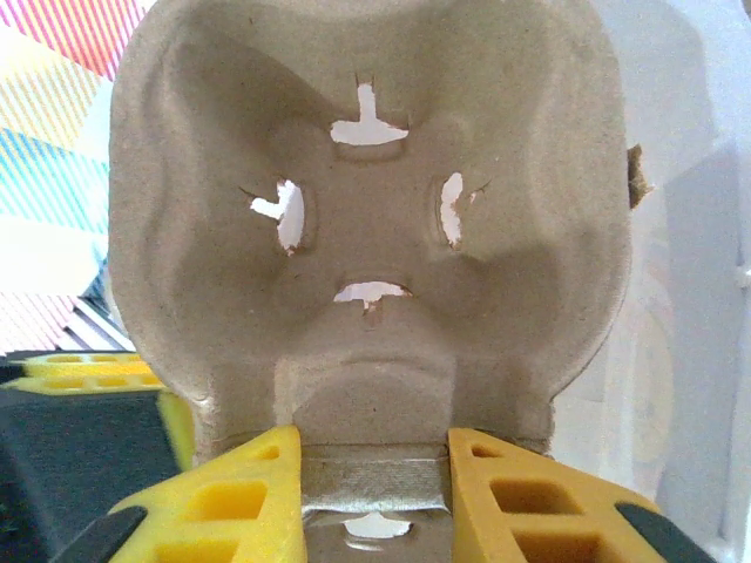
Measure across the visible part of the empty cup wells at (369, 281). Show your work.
True size: about 10.4 cm
Edge pixels: (107, 281), (627, 281)
Apparent size = 627 - 107 = 520 px
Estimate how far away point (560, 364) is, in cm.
9.0
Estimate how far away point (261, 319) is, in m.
0.113
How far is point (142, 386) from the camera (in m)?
0.130
